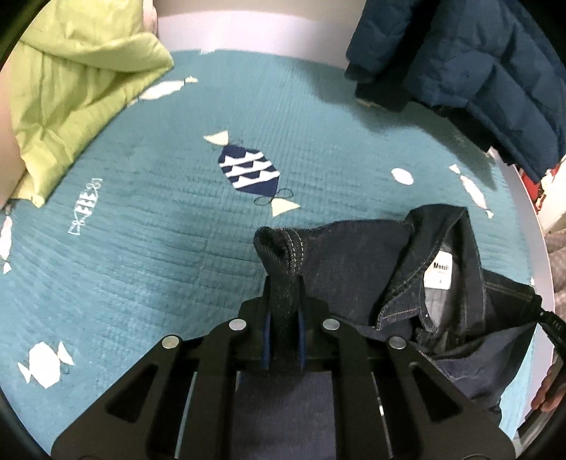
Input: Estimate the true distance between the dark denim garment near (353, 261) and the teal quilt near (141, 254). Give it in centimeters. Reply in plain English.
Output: As the crow flies, the dark denim garment near (353, 261) to the teal quilt near (141, 254) is 22.3 cm.
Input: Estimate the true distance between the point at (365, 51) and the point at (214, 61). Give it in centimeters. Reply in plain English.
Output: As the crow flies, the point at (365, 51) to the point at (214, 61) is 40.4 cm.
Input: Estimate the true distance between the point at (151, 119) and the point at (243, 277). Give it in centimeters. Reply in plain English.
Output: As the crow flies, the point at (151, 119) to the point at (243, 277) is 32.9 cm.
